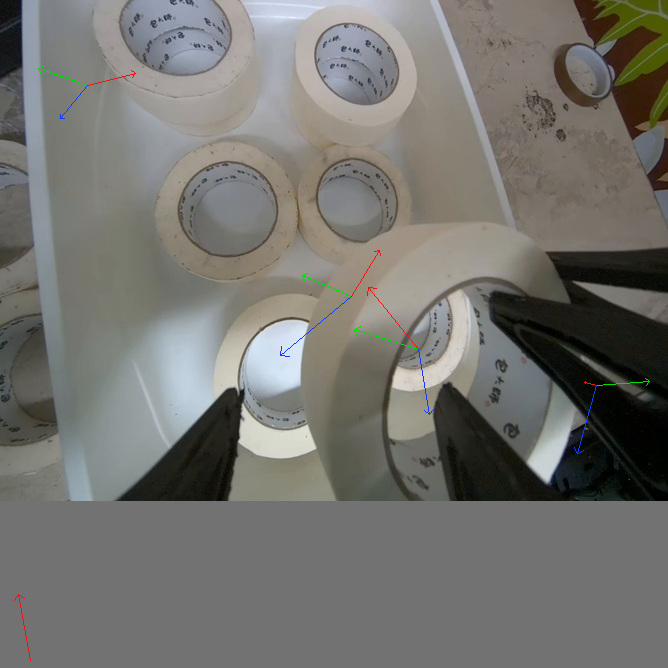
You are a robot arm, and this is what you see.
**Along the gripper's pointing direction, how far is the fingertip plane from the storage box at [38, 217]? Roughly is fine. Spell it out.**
ninety-one millimetres

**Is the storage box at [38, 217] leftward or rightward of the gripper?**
left

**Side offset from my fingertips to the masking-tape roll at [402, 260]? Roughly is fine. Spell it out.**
right: eighteen millimetres

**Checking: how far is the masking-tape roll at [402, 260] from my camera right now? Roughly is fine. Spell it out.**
eighty-six millimetres

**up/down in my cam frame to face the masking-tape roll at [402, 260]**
up

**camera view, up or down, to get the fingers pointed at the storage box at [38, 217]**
up

